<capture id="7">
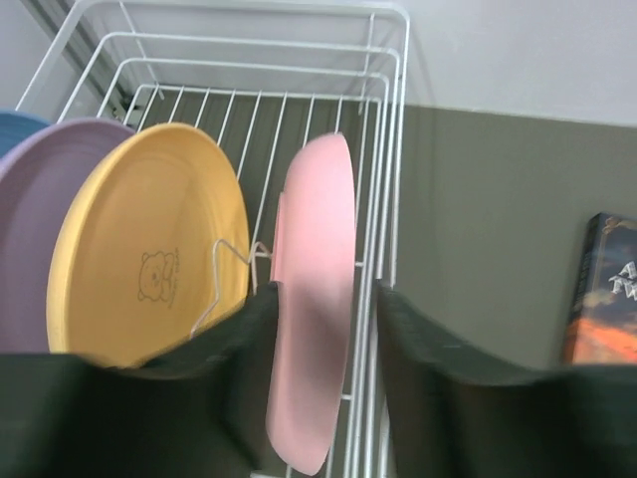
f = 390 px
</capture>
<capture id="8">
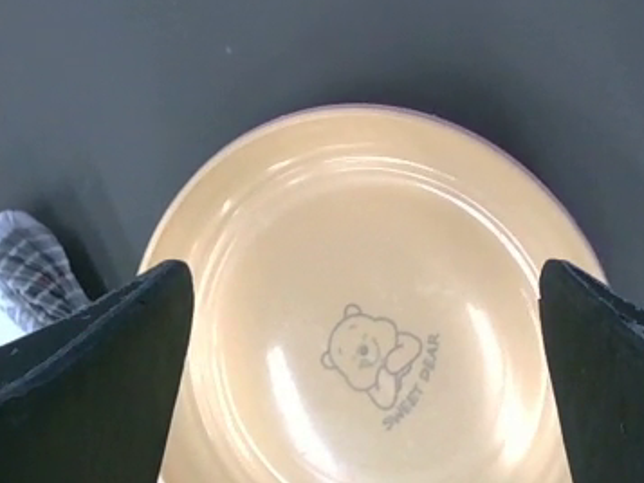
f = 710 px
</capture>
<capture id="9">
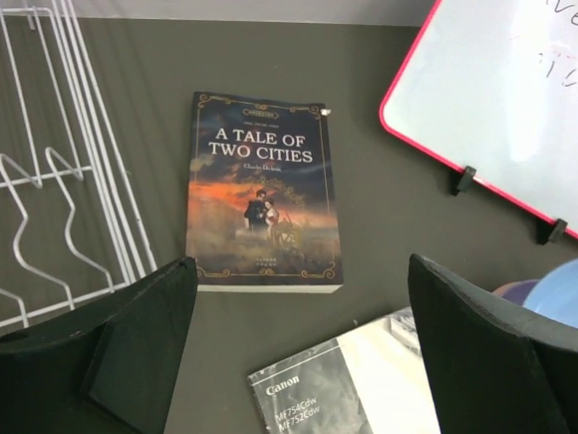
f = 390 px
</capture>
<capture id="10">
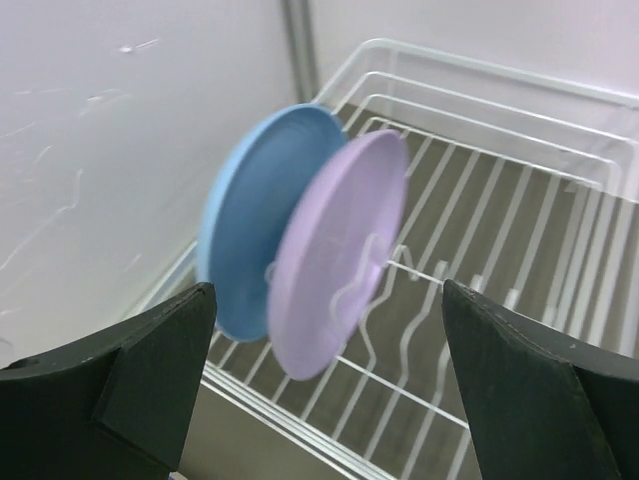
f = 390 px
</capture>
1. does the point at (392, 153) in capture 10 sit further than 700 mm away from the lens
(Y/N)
N
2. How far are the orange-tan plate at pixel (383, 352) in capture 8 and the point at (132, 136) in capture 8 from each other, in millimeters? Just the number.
153
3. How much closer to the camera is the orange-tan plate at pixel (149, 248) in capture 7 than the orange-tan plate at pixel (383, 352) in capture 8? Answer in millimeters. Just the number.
41
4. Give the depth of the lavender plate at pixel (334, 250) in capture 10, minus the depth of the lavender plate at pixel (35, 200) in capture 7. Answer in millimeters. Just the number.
85
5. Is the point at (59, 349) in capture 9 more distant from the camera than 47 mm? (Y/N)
Y
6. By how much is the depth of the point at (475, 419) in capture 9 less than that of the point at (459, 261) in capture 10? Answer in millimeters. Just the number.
319
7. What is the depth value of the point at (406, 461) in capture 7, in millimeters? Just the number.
81
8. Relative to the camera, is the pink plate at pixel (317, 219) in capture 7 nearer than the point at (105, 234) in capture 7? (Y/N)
Y
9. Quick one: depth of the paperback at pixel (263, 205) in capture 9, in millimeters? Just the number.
380
